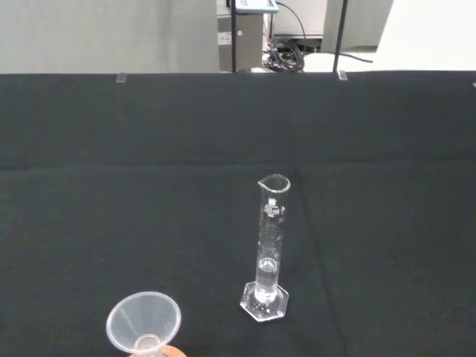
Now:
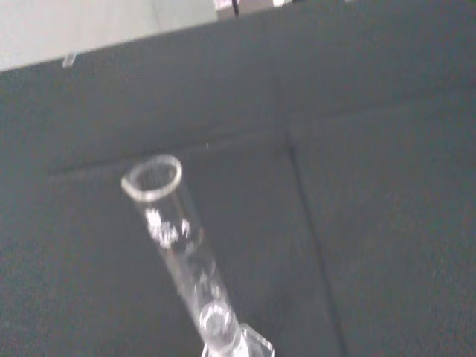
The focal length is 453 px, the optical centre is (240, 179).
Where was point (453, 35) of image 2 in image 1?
[411, 119]
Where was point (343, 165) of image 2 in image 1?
[333, 194]
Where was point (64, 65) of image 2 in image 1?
[117, 81]
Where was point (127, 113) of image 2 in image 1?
[175, 129]
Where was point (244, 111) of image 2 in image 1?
[265, 145]
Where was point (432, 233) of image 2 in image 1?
[386, 244]
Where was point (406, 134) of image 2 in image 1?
[375, 181]
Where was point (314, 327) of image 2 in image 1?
[313, 287]
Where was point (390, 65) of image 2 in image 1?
[367, 132]
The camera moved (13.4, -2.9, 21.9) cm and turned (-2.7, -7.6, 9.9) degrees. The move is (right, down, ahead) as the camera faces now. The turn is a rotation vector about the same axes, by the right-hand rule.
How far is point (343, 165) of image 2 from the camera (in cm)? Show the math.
Same point in image 1: (333, 194)
Lens distortion: small
Without the rotation = (333, 194) rotated by (2.7, 7.6, -9.9) degrees = (397, 151)
Parallax in x = 397 − 343 = 54 px
Pixels from centre = 397 − 240 = 157 px
Depth = (focal length × move right − pixels from centre × move ahead) ÷ parallax = (453 × 13.4 − 157 × 21.9) ÷ 54 = (6070.2 − 3438.3) ÷ 54 = 2631.9 ÷ 54 = 48.7 cm
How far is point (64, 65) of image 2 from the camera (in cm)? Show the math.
Same point in image 1: (117, 81)
Lens distortion: small
Without the rotation = (117, 81) rotated by (2.7, 7.6, -9.9) degrees = (162, 79)
Parallax in x = 162 − 64 = 98 px
Pixels from centre = 162 − 240 = -78 px
Depth = (focal length × move right − pixels from centre × move ahead) ÷ parallax = (453 × 13.4 − (-78) × 21.9) ÷ 98 = (6070.2 − (-1708.2)) ÷ 98 = 7778.4 ÷ 98 = 79.4 cm
